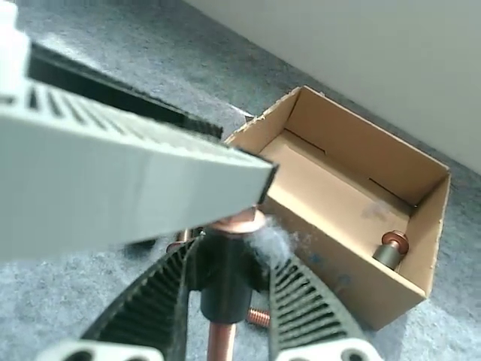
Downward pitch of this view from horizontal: 43 deg
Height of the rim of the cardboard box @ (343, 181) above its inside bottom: 0.050 m
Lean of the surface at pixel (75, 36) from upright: 90 deg
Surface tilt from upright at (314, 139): 2 deg
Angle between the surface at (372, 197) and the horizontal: 1 deg
